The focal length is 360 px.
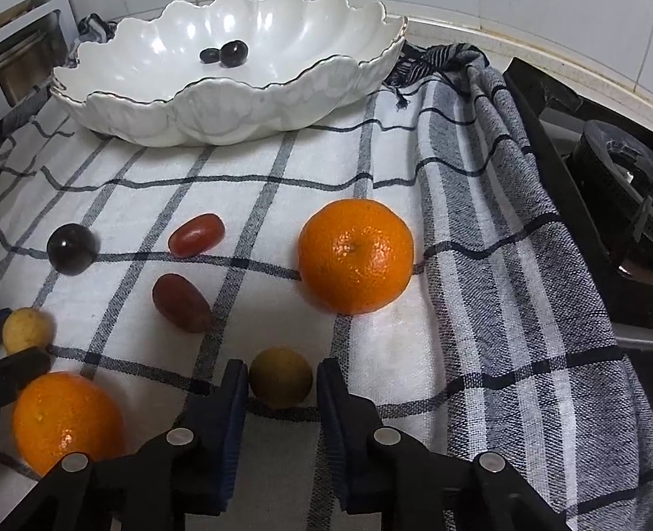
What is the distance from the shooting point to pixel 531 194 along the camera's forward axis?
14.8 cm

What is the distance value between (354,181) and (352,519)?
166 millimetres

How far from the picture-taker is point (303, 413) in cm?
12.6

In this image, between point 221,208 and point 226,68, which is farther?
point 226,68

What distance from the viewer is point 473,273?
0.512 ft

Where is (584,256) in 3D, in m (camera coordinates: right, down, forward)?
(0.111, -0.004, 0.122)

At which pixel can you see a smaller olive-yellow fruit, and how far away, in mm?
(279, 375), 116 mm

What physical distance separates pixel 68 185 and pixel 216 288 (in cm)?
16.0

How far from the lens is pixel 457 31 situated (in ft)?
1.050

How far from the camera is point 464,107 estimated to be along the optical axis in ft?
0.836

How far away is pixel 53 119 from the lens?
0.265 metres

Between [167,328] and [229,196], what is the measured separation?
0.282ft

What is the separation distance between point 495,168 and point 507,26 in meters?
0.288

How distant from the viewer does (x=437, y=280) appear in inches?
5.92

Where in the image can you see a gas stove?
(633,199)

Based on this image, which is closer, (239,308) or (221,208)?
(239,308)

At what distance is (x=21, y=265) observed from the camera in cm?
15.9

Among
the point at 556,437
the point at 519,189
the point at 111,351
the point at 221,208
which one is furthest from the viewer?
the point at 221,208

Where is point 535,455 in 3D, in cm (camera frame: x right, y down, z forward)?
(8.3, 7.0, 10.4)
